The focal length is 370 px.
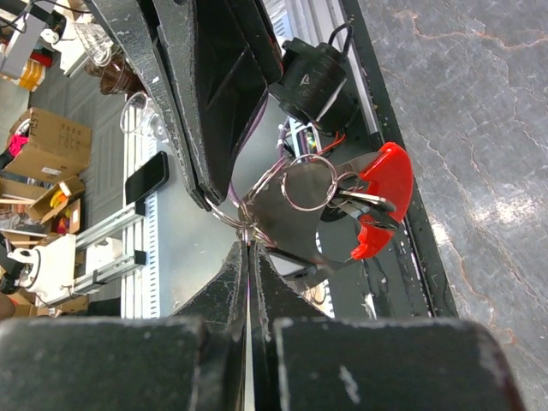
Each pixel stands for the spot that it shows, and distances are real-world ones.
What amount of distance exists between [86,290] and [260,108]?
0.804 m

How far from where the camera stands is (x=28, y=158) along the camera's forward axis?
2566 millimetres

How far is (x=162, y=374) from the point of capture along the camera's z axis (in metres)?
0.031

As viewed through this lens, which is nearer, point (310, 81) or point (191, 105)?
point (191, 105)

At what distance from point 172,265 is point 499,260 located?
0.518 metres

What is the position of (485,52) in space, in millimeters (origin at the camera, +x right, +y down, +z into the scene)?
(249, -180, 446)

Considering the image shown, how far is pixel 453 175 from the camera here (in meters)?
0.434

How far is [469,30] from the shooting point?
463 mm

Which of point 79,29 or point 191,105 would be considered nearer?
point 191,105

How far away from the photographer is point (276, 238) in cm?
16.1

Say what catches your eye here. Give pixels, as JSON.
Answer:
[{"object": "silvery ring", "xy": [310, 181]}]

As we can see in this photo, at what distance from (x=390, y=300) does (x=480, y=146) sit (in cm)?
20.1

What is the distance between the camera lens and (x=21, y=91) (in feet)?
13.465

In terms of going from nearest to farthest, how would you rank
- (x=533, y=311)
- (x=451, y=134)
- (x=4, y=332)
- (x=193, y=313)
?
(x=4, y=332) < (x=193, y=313) < (x=533, y=311) < (x=451, y=134)

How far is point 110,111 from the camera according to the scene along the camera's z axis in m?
2.761

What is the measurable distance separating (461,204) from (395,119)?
0.143m

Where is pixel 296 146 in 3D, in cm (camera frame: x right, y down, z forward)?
(3.4, -9.1, 57.9)

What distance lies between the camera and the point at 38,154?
255.0cm
